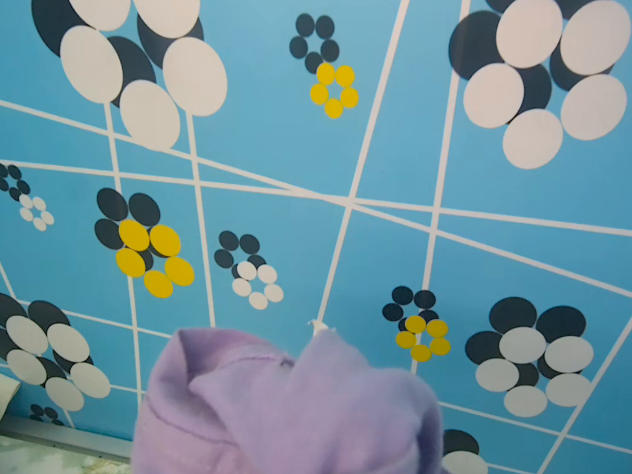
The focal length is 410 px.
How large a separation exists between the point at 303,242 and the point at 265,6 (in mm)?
180

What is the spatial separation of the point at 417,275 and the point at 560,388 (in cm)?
18.1

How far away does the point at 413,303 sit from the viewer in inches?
14.98

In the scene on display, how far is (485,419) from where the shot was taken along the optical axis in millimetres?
417

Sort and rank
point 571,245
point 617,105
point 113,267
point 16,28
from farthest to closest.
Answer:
1. point 113,267
2. point 16,28
3. point 571,245
4. point 617,105

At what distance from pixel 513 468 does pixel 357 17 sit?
461 mm

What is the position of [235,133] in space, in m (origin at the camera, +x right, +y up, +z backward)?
(-0.066, 0.082, -0.354)

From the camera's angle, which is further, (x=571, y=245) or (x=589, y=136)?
(x=571, y=245)

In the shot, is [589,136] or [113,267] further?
[113,267]

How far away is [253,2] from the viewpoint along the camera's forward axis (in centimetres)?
30.9

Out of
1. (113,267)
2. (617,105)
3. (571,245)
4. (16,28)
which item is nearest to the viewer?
(617,105)

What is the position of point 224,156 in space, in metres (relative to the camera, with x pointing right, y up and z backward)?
(-0.078, 0.065, -0.365)

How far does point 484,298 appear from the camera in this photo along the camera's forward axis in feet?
1.18

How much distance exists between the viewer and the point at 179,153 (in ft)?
1.23

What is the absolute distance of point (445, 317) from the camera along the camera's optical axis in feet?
1.24

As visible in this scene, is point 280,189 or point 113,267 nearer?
point 280,189

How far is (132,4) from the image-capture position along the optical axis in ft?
1.09

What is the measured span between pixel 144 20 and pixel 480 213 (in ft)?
0.99

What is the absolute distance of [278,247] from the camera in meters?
0.39

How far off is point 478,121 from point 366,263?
0.481 feet

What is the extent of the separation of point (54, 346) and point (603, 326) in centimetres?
61.4

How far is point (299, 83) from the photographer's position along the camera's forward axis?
325 millimetres

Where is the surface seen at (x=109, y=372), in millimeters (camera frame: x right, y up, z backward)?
(-259, -163, -524)
